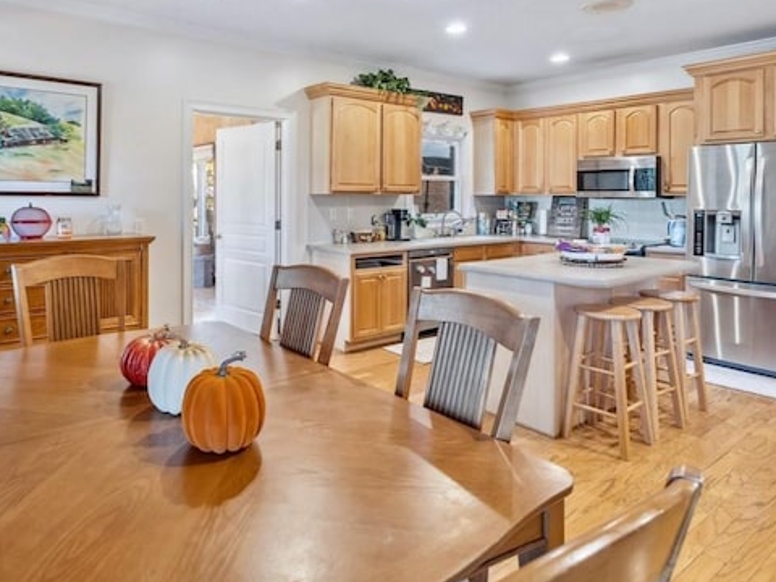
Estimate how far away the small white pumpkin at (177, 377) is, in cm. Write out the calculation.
Edges: (200, 343), (155, 409)
Real size ~ 19.8 cm
Size in the image = sqrt((200 - 155)**2 + (409 - 343)**2) = 80 px
Focal length ~ 560 px
Distance = focal length * real size / size in the image = 560 * 19.8 / 80 = 138.6 cm
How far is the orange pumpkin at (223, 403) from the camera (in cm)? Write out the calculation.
Edges: (235, 352), (234, 453)
Real size ~ 21.4 cm
Size in the image = sqrt((235 - 234)**2 + (453 - 352)**2) = 101 px
Distance = focal length * real size / size in the image = 560 * 21.4 / 101 = 118.7 cm
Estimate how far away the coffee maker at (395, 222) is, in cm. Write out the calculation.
Edges: (396, 208), (396, 241)
Real size ~ 33.7 cm
Size in the image = 241 - 208 = 33 px
Distance = focal length * real size / size in the image = 560 * 33.7 / 33 = 571.9 cm
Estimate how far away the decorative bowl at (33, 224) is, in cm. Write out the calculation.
Edges: (9, 222), (53, 222)
Real size ~ 27.6 cm
Size in the image = 53 - 9 = 44 px
Distance = focal length * real size / size in the image = 560 * 27.6 / 44 = 351.3 cm
